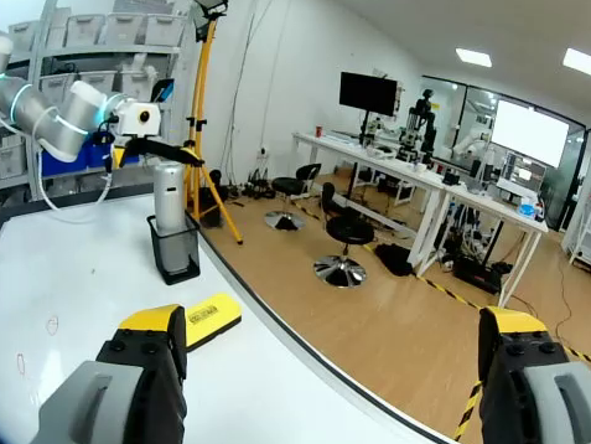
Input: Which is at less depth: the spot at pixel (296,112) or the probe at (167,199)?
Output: Closer: the probe at (167,199)
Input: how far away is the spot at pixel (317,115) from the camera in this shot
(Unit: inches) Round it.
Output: Around 132 in.
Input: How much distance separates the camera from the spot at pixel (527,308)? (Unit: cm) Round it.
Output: The depth is 147 cm.
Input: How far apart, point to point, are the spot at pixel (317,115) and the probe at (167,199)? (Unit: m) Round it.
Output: It's about 3.34 m.
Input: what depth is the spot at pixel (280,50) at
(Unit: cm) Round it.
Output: That's 255 cm.
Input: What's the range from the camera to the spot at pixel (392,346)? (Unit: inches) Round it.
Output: That's 48 in.
